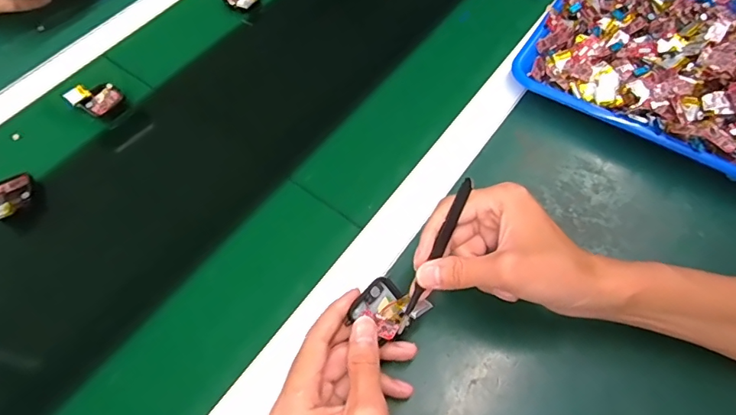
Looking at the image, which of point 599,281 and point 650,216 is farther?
point 650,216

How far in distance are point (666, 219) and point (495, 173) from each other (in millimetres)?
157

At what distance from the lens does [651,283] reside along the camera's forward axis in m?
0.310

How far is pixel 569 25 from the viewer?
0.487m

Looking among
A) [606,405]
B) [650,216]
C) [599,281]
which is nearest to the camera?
[599,281]

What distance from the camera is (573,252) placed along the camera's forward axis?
1.045 feet

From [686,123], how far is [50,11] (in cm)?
75.1

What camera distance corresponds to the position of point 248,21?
600 mm

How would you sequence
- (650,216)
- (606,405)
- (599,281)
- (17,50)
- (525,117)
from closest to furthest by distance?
(599,281) < (606,405) < (650,216) < (525,117) < (17,50)

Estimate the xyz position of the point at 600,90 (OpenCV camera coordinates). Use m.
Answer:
(0.229, -0.115, 0.446)

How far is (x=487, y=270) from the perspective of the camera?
0.312 m

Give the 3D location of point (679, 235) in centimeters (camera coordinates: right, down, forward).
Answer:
(27.7, 2.4, 40.8)

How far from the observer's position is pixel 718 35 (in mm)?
439

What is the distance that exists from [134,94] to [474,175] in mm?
385

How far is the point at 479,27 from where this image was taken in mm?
535

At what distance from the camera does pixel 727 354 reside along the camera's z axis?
1.094 feet

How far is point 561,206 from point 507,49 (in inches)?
8.53

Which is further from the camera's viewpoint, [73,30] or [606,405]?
[73,30]

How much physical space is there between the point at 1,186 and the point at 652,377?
593mm

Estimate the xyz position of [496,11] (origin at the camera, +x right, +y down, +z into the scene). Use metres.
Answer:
(0.154, -0.233, 0.542)

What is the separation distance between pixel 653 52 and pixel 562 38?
0.298ft

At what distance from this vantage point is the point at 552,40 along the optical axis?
479 millimetres

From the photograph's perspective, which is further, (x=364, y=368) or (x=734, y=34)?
(x=734, y=34)
